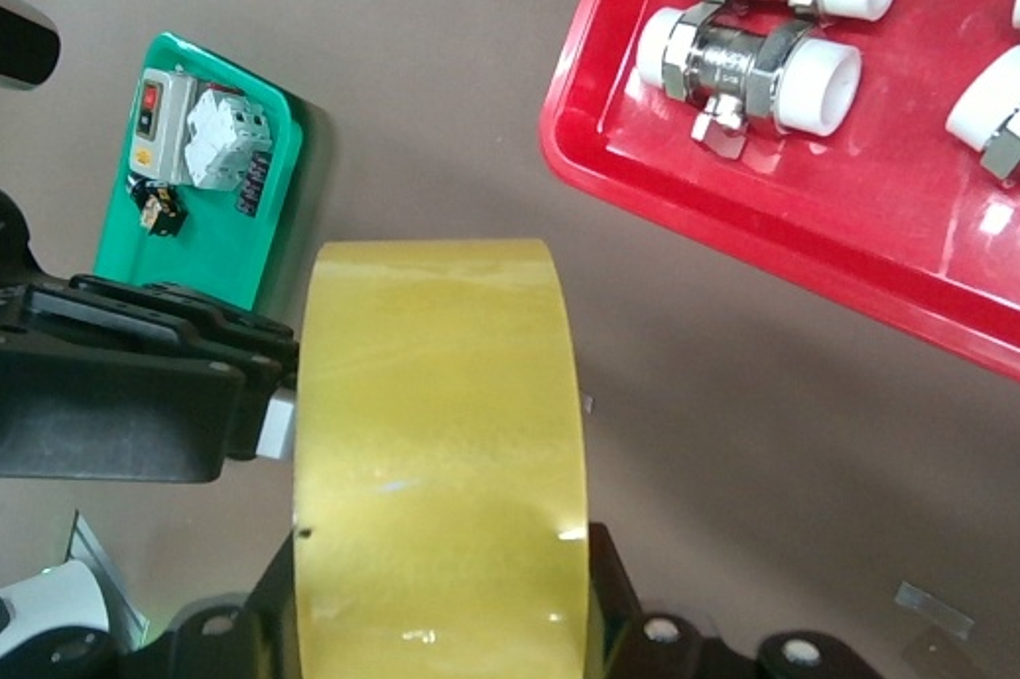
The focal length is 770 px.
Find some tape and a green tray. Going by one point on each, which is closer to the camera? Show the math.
Tape: at (440, 483), depth ≈ 13.0 cm
Green tray: at (217, 256), depth ≈ 69.7 cm
Compare the depths: 13.0 < 69.7
Answer: tape
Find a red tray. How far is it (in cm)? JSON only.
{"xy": [883, 217], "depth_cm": 35.3}
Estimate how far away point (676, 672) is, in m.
0.105
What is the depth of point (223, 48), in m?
0.710
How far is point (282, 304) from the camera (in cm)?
64.5
